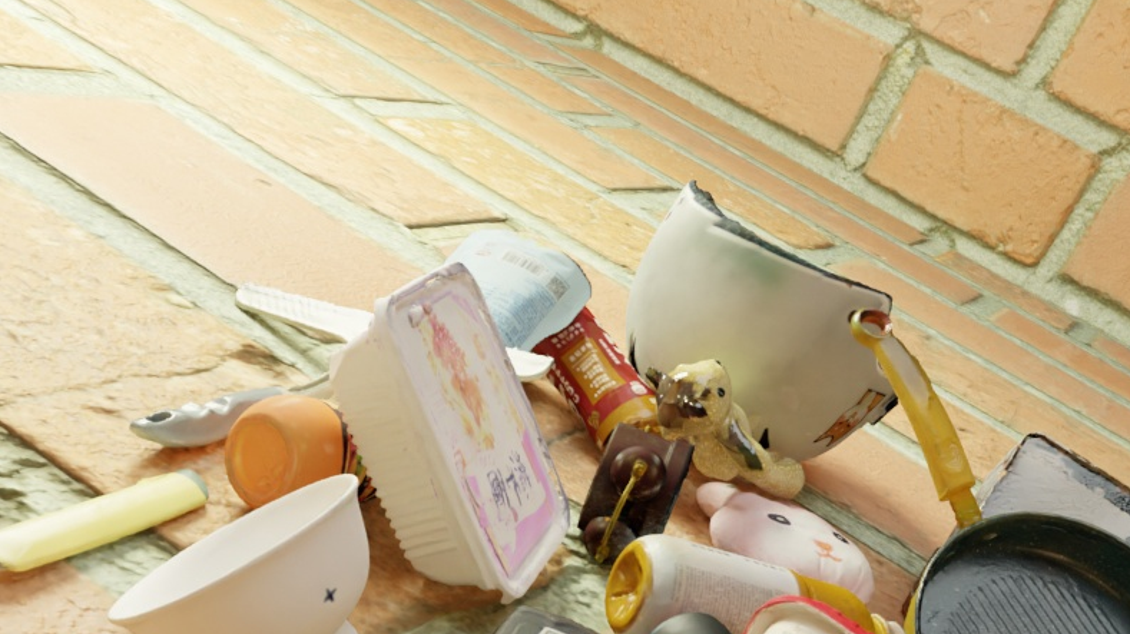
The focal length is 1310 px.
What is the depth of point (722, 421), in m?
0.880
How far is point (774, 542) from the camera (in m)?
0.890
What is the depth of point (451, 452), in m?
0.698
